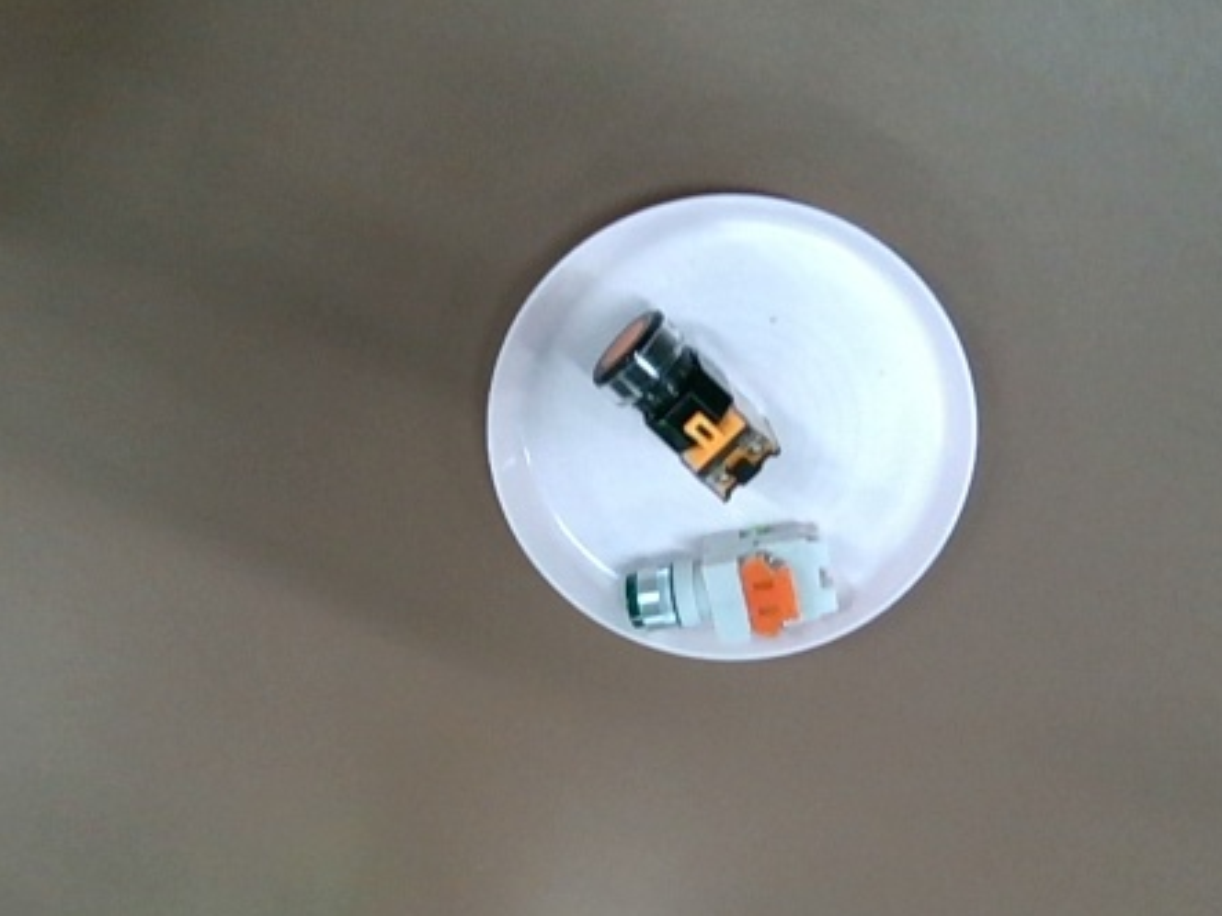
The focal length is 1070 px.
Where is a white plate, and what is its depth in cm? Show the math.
Position in the image: (820, 324)
Edge pixels: (489, 426), (975, 426)
Apparent size = 975 - 489 = 486 px
True size ≈ 18.3 cm
Depth = focal length * true size / apparent size = 1070 * 18.3 / 486 = 40.3 cm
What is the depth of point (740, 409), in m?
0.384
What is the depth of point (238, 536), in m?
0.474
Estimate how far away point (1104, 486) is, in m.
0.410
